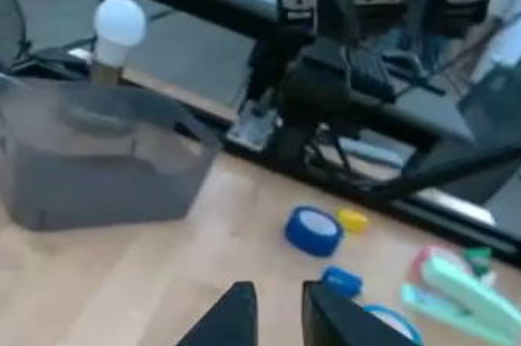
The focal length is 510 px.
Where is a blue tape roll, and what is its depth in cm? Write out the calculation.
Location: (314, 233)
Edges: (288, 219), (338, 243)
Apparent span = sqrt((338 - 288)**2 + (243 - 219)**2) = 55 px
Physical span ~ 5.8 cm
Depth = focal length * physical span / apparent span = 510 * 5.8 / 55 = 53.8 cm
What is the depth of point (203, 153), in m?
0.51
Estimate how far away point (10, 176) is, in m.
0.41
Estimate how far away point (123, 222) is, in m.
0.47
